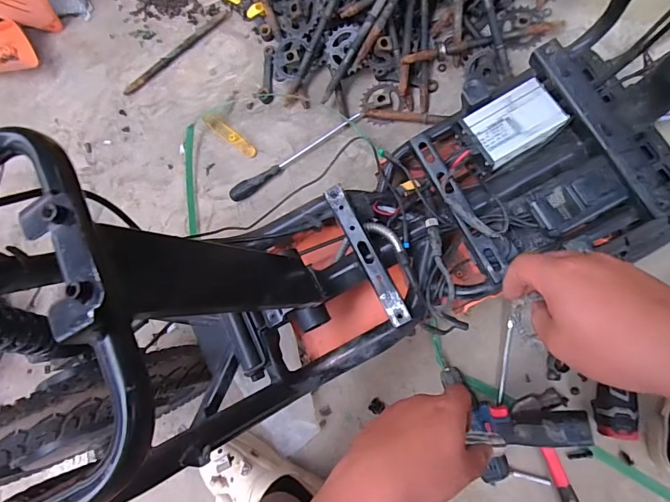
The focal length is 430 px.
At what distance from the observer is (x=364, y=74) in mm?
893

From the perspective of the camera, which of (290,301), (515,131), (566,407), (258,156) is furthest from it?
(258,156)

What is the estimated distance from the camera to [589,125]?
0.49m

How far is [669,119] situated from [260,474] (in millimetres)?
938

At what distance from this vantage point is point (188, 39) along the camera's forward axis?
102.9 cm

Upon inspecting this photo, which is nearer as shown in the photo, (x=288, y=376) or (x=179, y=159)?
(x=288, y=376)

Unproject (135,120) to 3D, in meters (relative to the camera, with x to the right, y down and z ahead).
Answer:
(-0.478, -0.313, 1.041)

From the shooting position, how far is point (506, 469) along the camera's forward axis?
70.0 cm

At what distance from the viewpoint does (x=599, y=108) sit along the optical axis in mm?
482

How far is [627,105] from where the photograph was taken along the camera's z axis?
0.48 m

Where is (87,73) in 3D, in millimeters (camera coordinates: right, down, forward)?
(-628, -451, 1105)

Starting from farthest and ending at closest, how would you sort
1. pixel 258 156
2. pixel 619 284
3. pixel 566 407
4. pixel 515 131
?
pixel 258 156 > pixel 566 407 > pixel 515 131 > pixel 619 284

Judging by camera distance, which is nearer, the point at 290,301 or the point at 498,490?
the point at 290,301

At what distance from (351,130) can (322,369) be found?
1.734 ft

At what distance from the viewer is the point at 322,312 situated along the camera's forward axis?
1.737 ft

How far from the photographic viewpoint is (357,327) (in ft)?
2.03

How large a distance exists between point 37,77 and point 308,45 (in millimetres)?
790

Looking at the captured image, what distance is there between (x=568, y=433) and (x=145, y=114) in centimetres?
107.0

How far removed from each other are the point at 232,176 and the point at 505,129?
60.7cm

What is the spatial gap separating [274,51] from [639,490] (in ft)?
3.47

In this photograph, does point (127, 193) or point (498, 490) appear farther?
point (127, 193)

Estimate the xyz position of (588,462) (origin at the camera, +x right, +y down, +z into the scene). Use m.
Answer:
(0.418, 0.350, 0.716)

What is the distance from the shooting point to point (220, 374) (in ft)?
1.89
